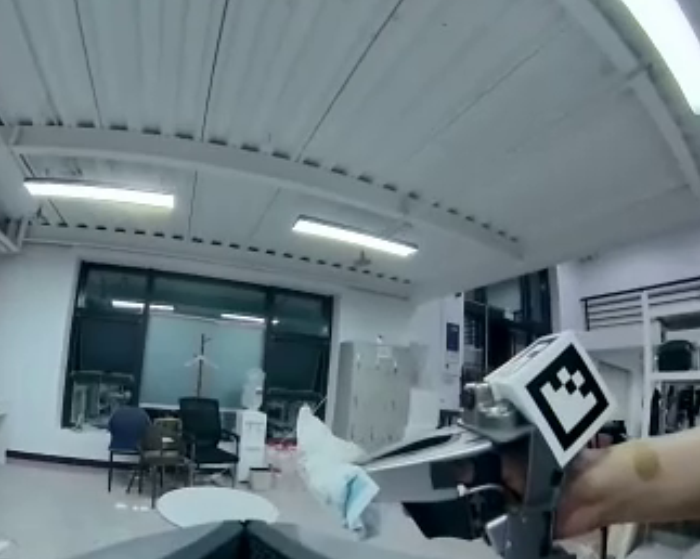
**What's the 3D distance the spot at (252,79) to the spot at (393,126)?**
About 0.96 m apart.

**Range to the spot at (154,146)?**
Approximately 2.05 m.

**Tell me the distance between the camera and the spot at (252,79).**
The camera is 1.84 m from the spot at (252,79).

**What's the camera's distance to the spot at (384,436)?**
Depth: 4.06 m.

